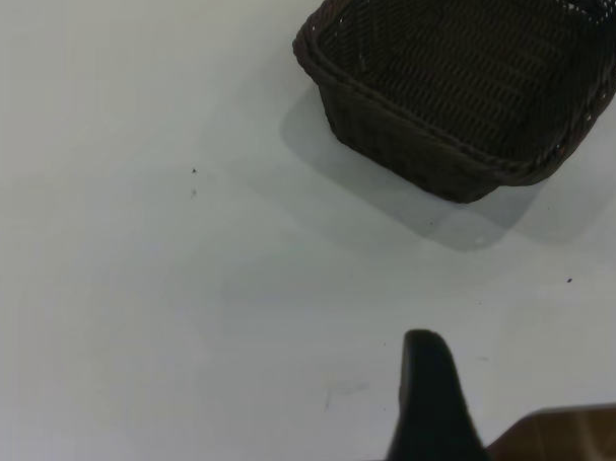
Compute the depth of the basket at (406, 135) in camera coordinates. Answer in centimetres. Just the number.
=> 40.7
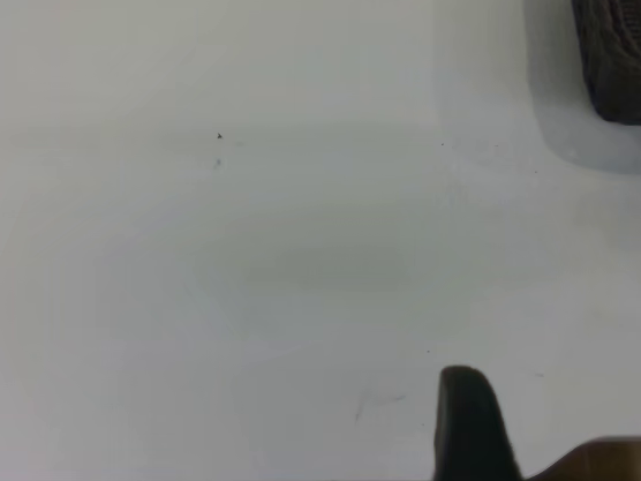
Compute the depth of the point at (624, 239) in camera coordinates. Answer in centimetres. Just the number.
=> 46.6
